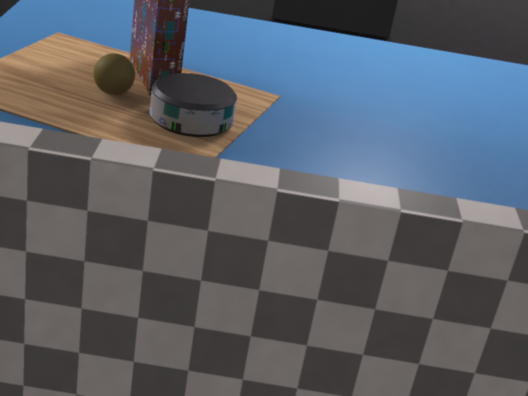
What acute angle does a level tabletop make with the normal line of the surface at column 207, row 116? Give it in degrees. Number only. 0
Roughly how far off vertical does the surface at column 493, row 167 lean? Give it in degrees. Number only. 90
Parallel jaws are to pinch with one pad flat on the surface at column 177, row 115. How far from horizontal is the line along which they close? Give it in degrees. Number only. 0
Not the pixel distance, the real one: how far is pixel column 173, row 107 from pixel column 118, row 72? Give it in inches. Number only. 3.4
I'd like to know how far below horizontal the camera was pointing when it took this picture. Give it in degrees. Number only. 29
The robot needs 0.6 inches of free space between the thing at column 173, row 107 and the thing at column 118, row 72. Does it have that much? yes
